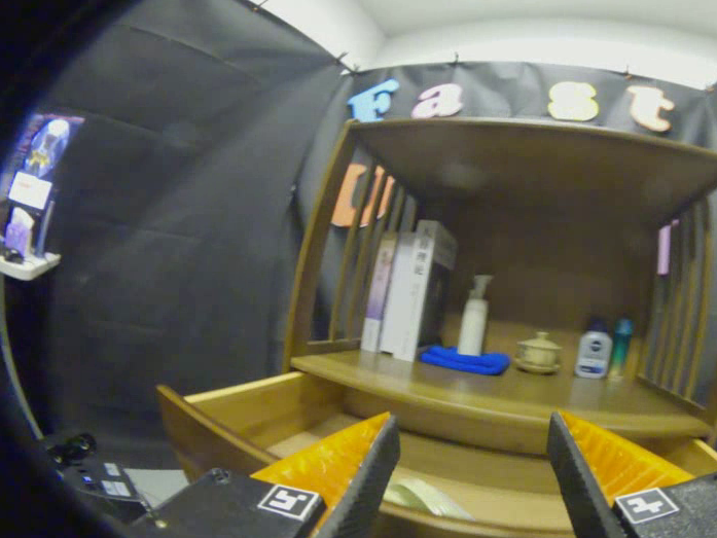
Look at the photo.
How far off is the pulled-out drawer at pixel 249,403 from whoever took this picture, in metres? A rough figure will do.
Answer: 0.35
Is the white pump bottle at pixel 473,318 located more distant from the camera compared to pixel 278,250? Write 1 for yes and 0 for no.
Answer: 0
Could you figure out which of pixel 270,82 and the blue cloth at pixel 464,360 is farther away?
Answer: pixel 270,82
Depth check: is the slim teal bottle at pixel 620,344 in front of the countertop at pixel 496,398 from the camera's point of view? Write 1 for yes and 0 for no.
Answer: 0
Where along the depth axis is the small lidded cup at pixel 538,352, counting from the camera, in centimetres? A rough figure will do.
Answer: 49
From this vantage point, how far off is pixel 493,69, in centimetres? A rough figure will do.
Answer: 116
